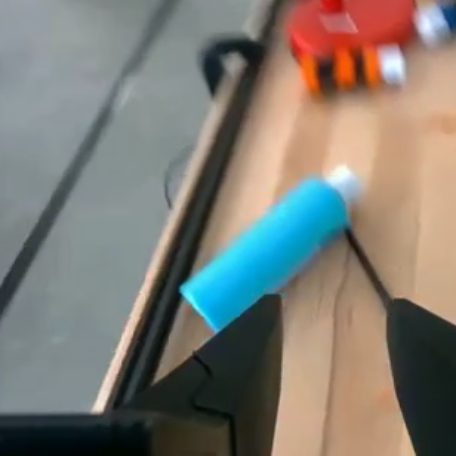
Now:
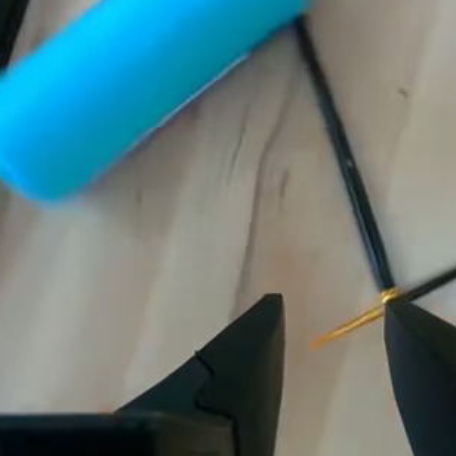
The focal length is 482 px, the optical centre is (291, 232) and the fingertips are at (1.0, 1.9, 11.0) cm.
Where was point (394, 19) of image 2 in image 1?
[398, 223]
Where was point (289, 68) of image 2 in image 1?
[344, 255]
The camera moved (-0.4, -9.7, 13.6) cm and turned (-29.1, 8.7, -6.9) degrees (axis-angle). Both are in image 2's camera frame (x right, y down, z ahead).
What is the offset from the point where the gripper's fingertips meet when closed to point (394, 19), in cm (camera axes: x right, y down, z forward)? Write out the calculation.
In image 1: (398, 223)
Lens distortion: small
Without the rotation = (398, 223) rotated by (29.1, -8.7, 6.9) degrees = (348, -33)
Disparity in y = -33 - 19 = -52 px
Pixels from centre = -33 - 232 = -265 px
Depth = (focal length * move down - pixels from centre * move ahead) / disparity = (482 * (-9.7) - (-265) * 13.6) / (-52) = (-4675.4 - (-3604)) / (-52) = -1071.4 / (-52) = 20.6 cm
Right of the camera = (x - centre x) * depth / focal length = (394 - 291) * 20.6 / 482 = 4.4 cm
Down from the camera = (y - centre y) * depth / focal length = (19 - 232) * 20.6 / 482 = -9.1 cm
From the fingertips = (right, down, depth) - fingertips = (4.4, -9.1, 20.6) - (1.0, 1.9, 11.0) = (3.4, -11.0, 9.6) cm
Between the fingers? no
